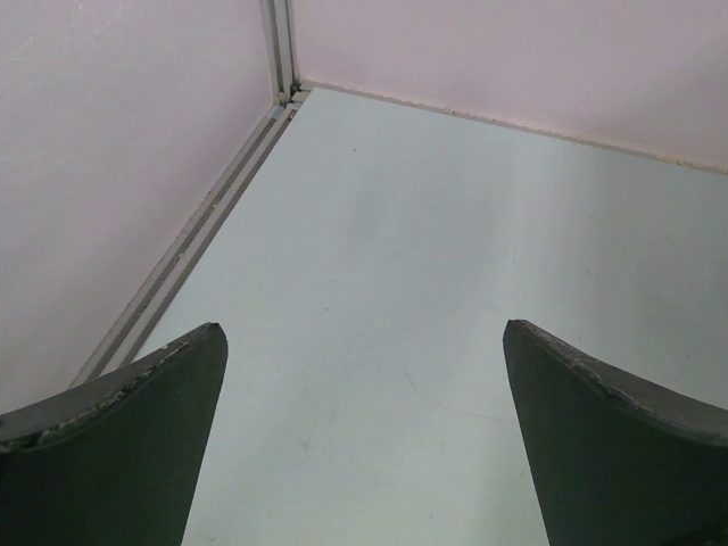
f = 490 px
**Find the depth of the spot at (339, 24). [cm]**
Approximately 63.3 centimetres.

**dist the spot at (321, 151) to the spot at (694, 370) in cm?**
~45.6 centimetres

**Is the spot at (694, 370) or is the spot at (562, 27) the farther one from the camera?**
The spot at (562, 27) is further away.

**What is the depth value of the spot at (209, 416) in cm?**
The depth is 13.5 centimetres.

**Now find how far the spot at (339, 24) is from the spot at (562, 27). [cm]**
roughly 27.4 centimetres

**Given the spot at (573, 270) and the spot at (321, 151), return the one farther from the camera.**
The spot at (321, 151) lies farther out.

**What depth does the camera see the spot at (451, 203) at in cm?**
The spot at (451, 203) sits about 55.6 centimetres away.

